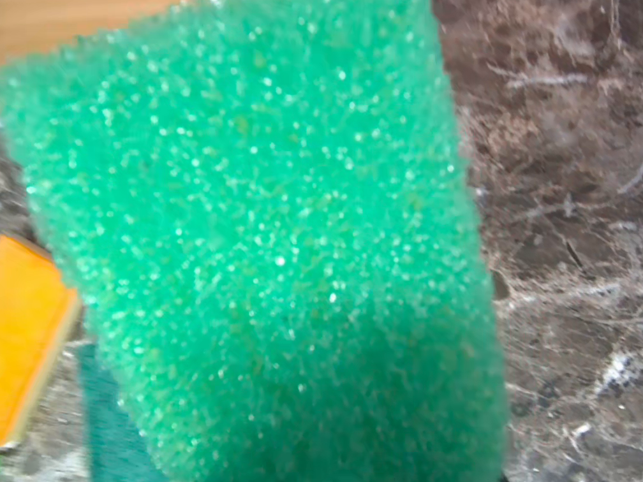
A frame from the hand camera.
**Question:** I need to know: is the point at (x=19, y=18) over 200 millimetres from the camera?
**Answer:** Yes

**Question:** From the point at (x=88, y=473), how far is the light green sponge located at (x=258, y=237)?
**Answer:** 293 millimetres

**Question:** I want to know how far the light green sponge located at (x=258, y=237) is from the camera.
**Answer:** 62 millimetres

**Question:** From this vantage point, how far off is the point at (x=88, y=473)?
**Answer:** 282 millimetres

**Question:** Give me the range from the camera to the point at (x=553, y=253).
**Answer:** 254 millimetres

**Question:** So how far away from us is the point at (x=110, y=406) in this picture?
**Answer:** 284 millimetres

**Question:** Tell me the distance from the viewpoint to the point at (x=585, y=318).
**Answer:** 247 millimetres

